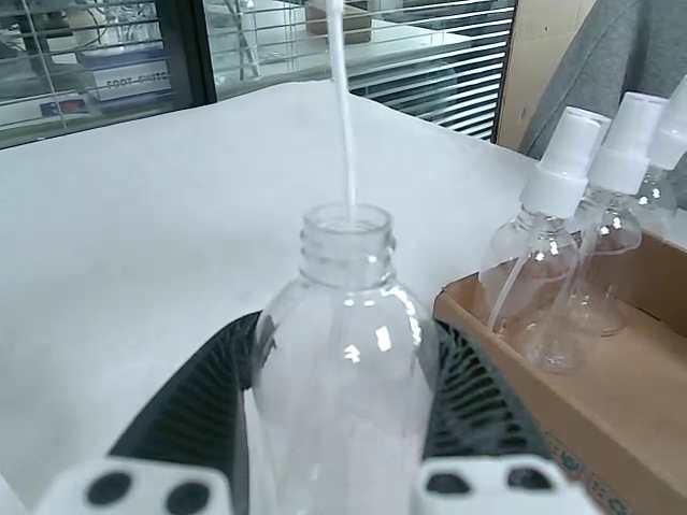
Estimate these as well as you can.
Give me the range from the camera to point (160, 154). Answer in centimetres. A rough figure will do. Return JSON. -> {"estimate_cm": 54}
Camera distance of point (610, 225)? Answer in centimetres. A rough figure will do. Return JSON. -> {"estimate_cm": 23}
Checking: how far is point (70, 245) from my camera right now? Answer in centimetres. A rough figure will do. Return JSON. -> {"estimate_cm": 39}
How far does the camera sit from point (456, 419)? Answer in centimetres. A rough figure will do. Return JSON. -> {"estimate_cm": 9}
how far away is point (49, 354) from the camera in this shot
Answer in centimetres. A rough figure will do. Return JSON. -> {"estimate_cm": 29}
